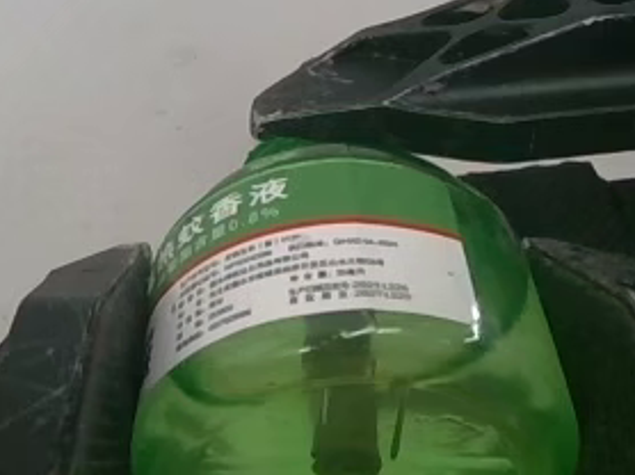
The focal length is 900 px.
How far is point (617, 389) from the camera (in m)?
0.07
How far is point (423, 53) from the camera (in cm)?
10.3
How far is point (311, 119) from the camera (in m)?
0.10
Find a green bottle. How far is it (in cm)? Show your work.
Position in the image: (359, 416)
Opposite edges: (150, 346), (567, 395)
Apparent size = √((567 − 150)² + (395 − 346)²) = 420 px
Real size ≈ 3.7 cm
Depth = focal length × real size / apparent size = 900 × 3.7 / 420 = 7.9 cm
